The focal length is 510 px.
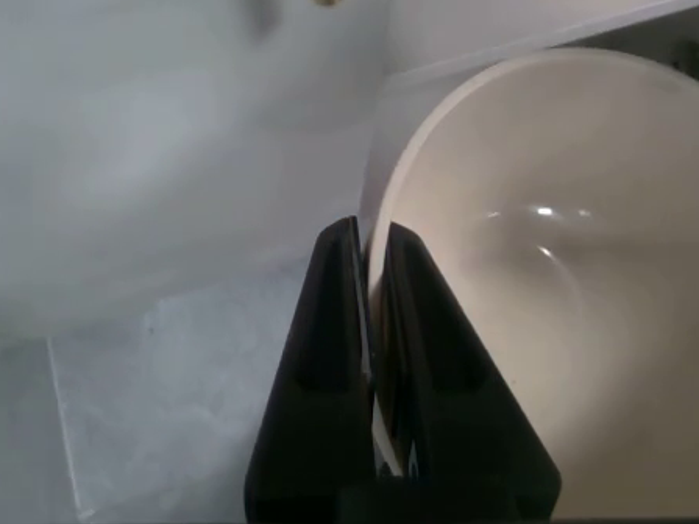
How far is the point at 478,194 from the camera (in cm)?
15.9

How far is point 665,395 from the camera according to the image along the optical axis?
0.526ft

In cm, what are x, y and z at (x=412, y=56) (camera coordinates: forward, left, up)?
(32.4, -4.0, 12.9)

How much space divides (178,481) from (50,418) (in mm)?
176

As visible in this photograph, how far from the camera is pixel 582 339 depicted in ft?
0.562

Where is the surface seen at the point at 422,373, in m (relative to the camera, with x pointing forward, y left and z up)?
(0.078, -0.011, -0.017)

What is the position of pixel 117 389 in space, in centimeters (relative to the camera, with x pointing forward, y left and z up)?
(64.8, 29.7, -16.3)

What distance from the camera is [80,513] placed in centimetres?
63.1

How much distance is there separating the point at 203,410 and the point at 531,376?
1.855 ft

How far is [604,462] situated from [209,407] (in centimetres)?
57.4

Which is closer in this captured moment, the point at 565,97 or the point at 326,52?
the point at 565,97

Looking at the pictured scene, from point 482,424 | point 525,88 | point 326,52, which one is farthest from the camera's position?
point 326,52

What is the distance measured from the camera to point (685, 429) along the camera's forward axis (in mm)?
153

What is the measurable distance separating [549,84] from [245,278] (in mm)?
583

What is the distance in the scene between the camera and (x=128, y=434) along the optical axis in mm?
644

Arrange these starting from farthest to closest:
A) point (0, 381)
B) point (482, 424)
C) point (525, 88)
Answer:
point (0, 381)
point (525, 88)
point (482, 424)

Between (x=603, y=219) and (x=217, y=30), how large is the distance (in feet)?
0.548

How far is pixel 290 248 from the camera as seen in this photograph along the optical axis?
613mm

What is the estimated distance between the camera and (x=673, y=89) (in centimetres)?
14.1

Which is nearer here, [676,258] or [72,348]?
[676,258]

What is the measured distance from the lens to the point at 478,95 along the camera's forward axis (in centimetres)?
12.5

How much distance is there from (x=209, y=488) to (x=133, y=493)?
96 mm
